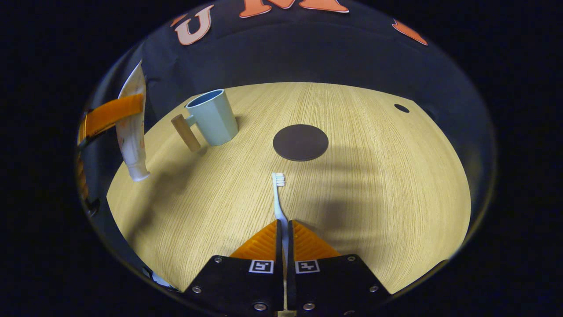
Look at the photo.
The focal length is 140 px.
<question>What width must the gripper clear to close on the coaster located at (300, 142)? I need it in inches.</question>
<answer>3.3 in</answer>
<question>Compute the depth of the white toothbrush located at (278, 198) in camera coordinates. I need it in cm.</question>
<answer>15.3 cm</answer>
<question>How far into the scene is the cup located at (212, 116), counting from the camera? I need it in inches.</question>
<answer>7.2 in</answer>
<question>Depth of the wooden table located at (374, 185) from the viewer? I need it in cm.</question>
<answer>14.5 cm</answer>
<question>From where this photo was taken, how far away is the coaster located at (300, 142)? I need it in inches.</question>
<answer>8.1 in</answer>
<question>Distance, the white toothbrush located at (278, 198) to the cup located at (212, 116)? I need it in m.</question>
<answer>0.162 m</answer>
